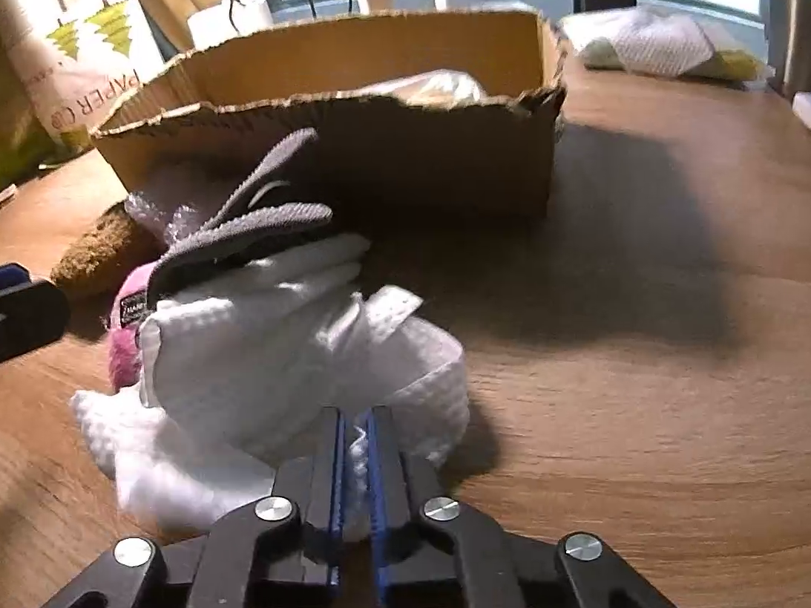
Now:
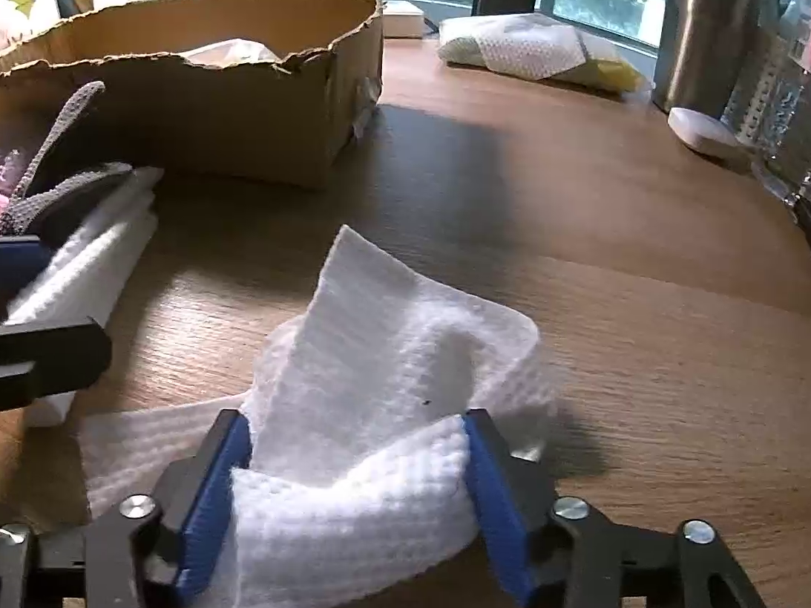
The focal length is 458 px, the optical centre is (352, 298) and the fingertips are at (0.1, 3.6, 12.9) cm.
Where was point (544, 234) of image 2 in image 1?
[742, 251]
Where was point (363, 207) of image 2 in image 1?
[584, 237]
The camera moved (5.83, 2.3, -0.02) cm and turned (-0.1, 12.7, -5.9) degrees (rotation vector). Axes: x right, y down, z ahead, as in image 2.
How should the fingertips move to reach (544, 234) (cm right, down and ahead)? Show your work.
Same point in image 1: (742, 251)
Lens distortion: significant, but it mostly cancels in the depth
Without the rotation = (742, 251) rotated by (0.1, -12.7, 5.9) degrees = (595, 287)
Shift in y = 287 − 234 = 53 px
Pixels from centre = 287 − 298 = -11 px
Depth = (focal length × move down − pixels from centre × move ahead) / shift = (458 × 2.3 − (-11) × (-0.02)) / 53 = (1053.4 − 0.22) / 53 = 1053.18 / 53 = 19.9 cm
Right of the camera ≈ 9.0 cm
Down from the camera ≈ -3.0 cm
Offset = (right, down, depth) − fingertips = (9.0, -3.0, 19.9) − (0.1, 3.6, 12.9) = (8.9, -6.6, 7.0) cm
Between the fingers? no
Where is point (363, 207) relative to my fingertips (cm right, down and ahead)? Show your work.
Same point in image 1: (584, 237)
Lens distortion: too large to triangulate
Depth by eye ≈ 20.0 cm
Right of the camera = (x − centre x) × depth / focal length = (363 − 352) × 20.0 / 458 = 0.5 cm
Down from the camera = (y − centre y) × depth / focal length = (207 − 298) × 20.0 / 458 = -4.0 cm
Offset = (right, down, depth) − fingertips = (0.5, -4.0, 20.0) − (0.1, 3.6, 12.9) = (0.4, -7.6, 7.1) cm
Between the fingers? no
